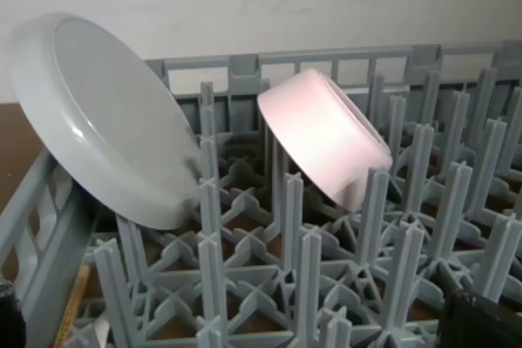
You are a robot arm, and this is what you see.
How far is the white plate @ (103,112) displaced sideways from the gripper fingers? Reply in plain English.
Answer: I'd say 8.2 centimetres left.
How far into the scene is the white plate @ (103,112), counting from the camera? Reply in plain English.
Answer: The depth is 28.0 centimetres.
